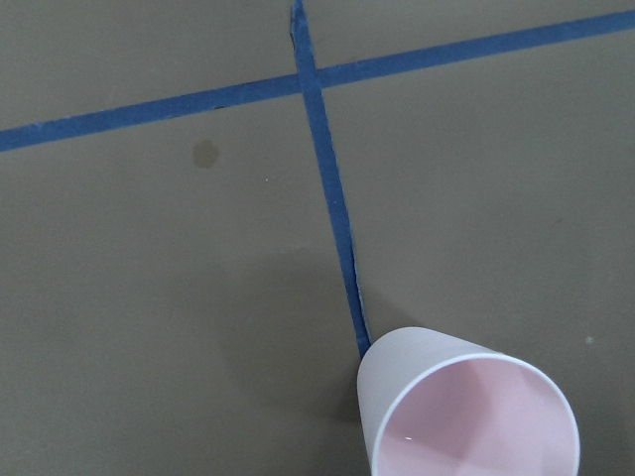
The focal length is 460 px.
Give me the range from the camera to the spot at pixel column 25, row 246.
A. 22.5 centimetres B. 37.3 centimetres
A
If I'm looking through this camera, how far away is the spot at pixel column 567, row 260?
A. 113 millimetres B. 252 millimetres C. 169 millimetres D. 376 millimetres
B
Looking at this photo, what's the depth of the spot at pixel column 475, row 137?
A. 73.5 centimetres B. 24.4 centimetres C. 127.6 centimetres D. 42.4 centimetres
B
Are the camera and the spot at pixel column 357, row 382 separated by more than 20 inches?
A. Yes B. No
B
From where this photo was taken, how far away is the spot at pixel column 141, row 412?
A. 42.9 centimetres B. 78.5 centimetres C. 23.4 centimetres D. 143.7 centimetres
C
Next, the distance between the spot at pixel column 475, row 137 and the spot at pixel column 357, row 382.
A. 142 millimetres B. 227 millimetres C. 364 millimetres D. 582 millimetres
A
